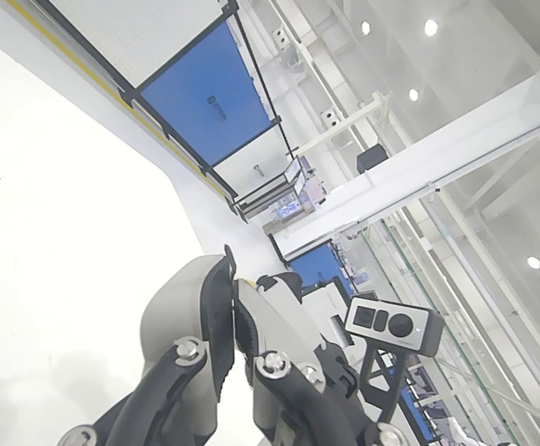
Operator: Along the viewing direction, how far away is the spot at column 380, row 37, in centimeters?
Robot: 454.9cm.
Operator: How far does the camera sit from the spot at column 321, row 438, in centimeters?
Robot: 6.5cm.
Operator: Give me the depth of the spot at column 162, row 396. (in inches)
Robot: 2.8in.
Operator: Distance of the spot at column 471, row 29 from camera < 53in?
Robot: No.
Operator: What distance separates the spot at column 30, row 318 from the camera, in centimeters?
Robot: 22.9cm.
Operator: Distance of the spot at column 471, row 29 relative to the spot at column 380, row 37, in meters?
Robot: 1.412m.
